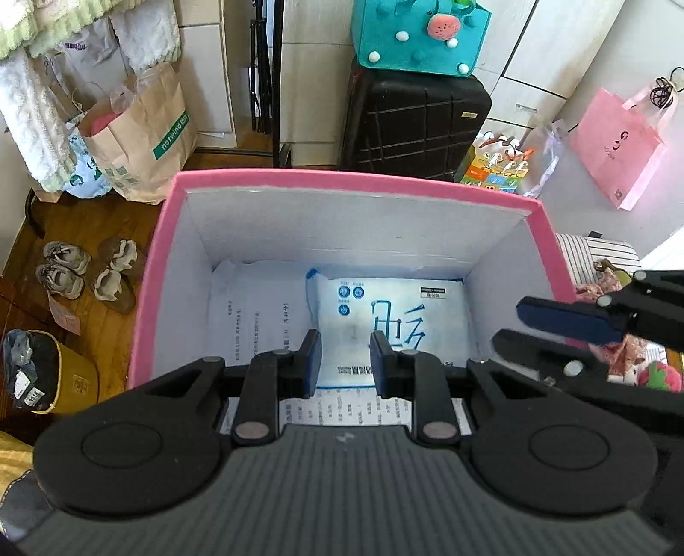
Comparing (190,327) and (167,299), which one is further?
(190,327)

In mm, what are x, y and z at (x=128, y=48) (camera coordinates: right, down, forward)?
(-596, -594, 567)

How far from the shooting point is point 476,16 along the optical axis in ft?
1.630

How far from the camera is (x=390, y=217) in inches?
6.85

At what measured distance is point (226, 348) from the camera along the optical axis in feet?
0.659

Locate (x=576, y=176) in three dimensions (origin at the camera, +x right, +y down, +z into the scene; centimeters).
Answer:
(82.6, -31.1, 88.4)

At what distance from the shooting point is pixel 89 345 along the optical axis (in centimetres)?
73.0

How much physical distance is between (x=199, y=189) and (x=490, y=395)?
14.7 cm

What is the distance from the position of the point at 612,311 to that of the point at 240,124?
1265 mm

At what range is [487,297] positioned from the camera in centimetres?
21.3

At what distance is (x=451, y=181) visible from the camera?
0.945m

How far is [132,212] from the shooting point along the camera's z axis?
962mm

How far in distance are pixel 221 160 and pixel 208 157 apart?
0.058 m

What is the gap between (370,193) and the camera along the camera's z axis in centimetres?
15.7

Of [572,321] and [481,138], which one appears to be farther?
[481,138]

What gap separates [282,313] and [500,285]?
0.498 ft

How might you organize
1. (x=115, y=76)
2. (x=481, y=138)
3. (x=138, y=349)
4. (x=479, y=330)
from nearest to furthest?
(x=138, y=349)
(x=479, y=330)
(x=115, y=76)
(x=481, y=138)

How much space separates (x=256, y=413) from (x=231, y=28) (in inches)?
42.18

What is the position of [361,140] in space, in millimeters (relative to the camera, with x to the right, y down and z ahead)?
(42, -315, 768)

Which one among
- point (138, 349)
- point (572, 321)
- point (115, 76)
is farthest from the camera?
point (115, 76)

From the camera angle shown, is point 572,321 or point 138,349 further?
point 572,321

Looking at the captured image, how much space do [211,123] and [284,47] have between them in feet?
1.509

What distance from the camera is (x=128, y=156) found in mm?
644
